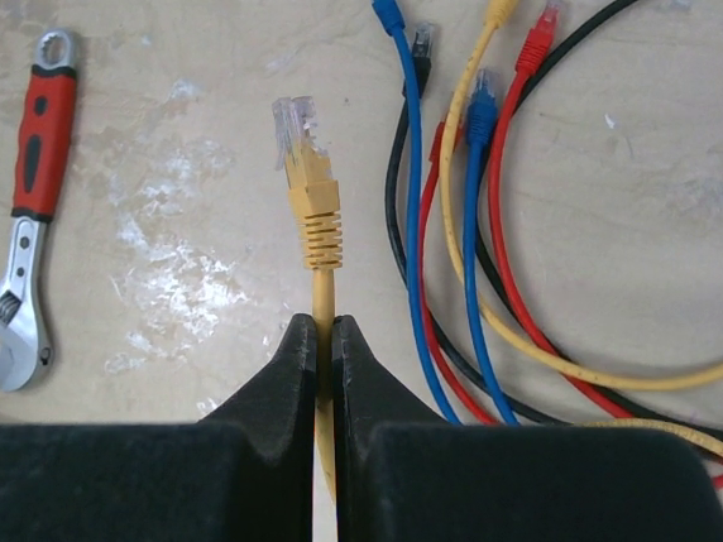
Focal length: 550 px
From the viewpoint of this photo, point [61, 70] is 361 mm away.
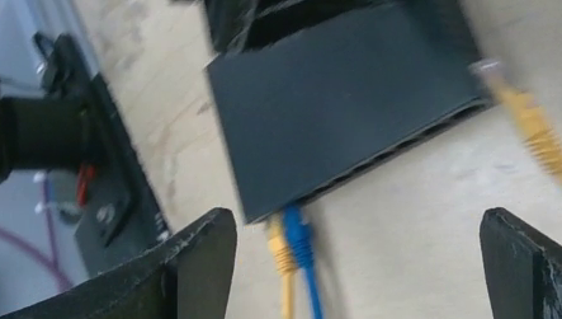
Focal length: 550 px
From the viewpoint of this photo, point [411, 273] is 259 mm away.
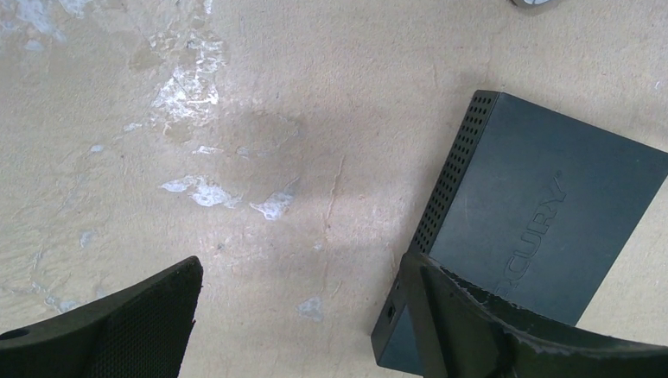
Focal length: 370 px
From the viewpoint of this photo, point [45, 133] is 184 mm away.
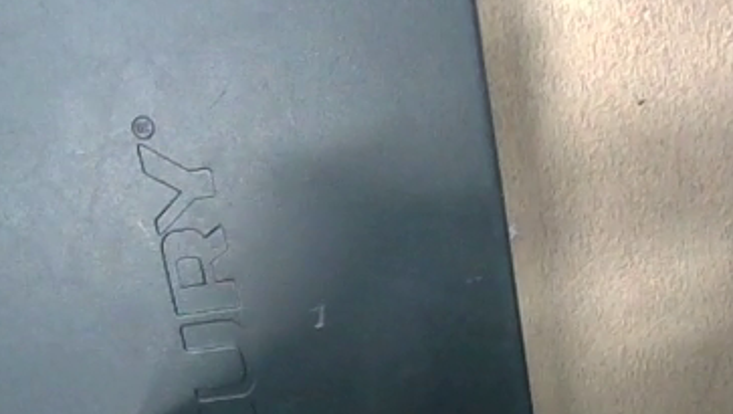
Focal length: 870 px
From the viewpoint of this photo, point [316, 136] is 129 mm away.
